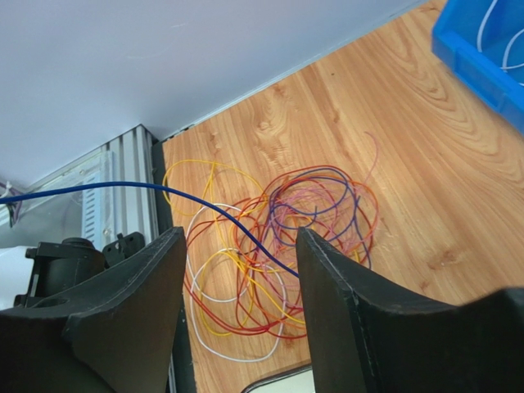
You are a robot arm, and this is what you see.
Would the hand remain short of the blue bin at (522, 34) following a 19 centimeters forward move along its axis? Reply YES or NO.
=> YES
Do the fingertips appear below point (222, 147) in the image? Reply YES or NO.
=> YES.
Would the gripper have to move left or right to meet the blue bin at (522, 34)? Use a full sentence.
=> The side of the gripper that the blue bin at (522, 34) is on is the right.
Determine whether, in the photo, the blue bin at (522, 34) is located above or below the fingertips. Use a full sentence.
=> The blue bin at (522, 34) appears above the fingertips in the photo.
